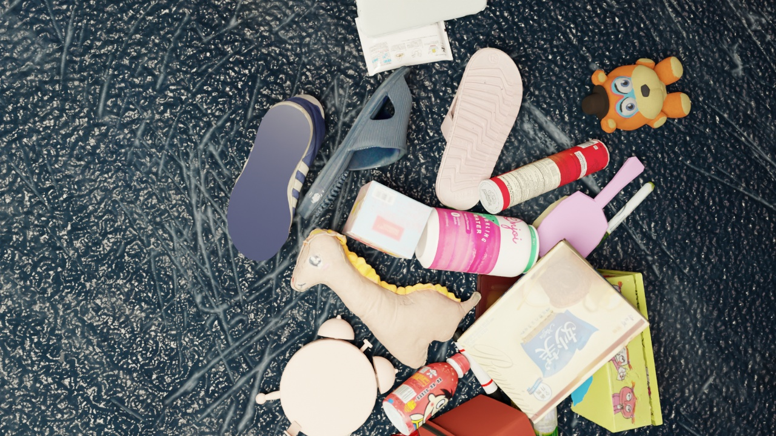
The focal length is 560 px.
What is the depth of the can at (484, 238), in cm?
81.3
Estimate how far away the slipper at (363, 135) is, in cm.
76.7
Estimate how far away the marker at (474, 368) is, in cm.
84.2
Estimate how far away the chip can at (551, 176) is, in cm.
84.4
